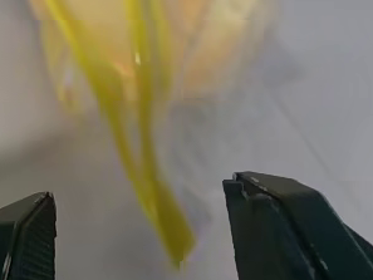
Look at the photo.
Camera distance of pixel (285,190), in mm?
Somewhere near 82 mm.
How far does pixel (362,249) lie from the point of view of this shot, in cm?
About 7.0 cm.
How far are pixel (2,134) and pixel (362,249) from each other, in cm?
Looks like 12.3 cm.
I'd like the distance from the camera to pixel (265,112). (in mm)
226 mm, roughly.
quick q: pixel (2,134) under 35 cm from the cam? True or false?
True.
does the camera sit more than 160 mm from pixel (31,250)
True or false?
False.
